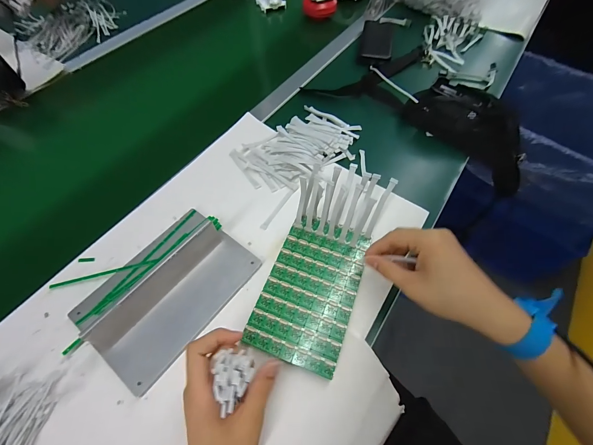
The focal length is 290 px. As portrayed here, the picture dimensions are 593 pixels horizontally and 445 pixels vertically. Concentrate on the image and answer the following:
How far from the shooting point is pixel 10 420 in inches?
11.19

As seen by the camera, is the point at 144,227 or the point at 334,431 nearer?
the point at 334,431

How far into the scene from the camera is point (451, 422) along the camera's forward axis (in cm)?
73.5

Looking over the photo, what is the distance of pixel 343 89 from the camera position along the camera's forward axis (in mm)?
589

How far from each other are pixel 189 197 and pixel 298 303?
24.0cm

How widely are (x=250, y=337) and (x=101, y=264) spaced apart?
231mm

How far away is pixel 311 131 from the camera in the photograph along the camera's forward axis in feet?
1.673

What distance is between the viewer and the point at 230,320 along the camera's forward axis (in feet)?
1.145

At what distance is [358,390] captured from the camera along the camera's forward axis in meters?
0.322

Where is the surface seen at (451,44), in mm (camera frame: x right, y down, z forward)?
(379, -435, 697)

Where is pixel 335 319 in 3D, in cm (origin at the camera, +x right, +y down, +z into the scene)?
(4.6, 11.6, 34.3)

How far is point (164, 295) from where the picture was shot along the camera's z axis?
35.2 cm

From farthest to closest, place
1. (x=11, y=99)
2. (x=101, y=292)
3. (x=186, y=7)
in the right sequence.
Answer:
(x=186, y=7), (x=11, y=99), (x=101, y=292)

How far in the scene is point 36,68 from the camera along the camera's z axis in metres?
0.633

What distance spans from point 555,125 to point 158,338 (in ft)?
4.832

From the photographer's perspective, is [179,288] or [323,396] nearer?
[323,396]

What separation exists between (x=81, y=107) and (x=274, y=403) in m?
0.739

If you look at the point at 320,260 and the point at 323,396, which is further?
the point at 320,260

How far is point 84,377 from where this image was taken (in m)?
0.317

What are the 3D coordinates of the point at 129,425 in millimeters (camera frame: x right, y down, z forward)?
(-173, 210, 295)

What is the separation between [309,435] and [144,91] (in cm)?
79.9

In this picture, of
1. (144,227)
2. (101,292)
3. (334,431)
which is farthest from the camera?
(144,227)

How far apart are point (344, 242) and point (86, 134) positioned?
660mm
